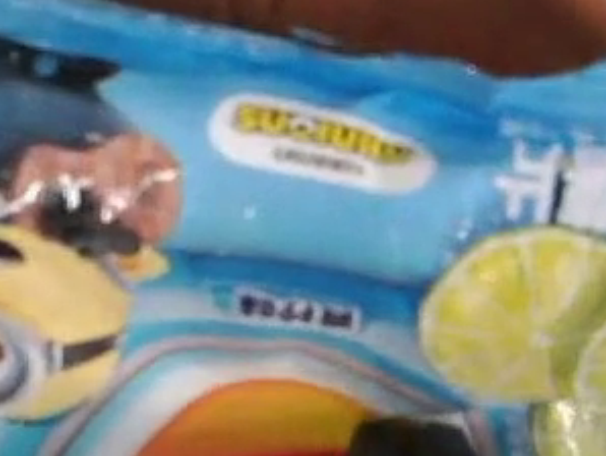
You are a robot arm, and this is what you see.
Where along the depth axis is pixel 487,216, counting from the camera?

9.5 centimetres.

Distance of pixel 434,92 from the lens?

9.4 centimetres.

What's the range from the camera to pixel 395,300?

10.1 centimetres.

